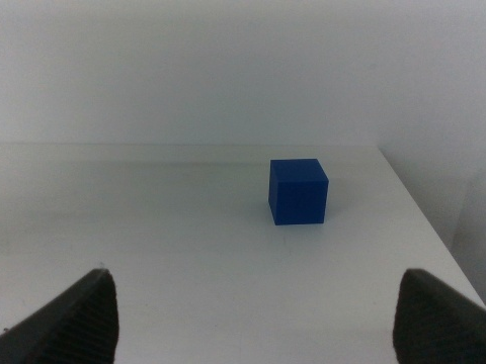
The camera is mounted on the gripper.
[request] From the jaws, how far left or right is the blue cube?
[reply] right by 57 millimetres
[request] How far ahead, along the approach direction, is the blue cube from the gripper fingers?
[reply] 320 millimetres
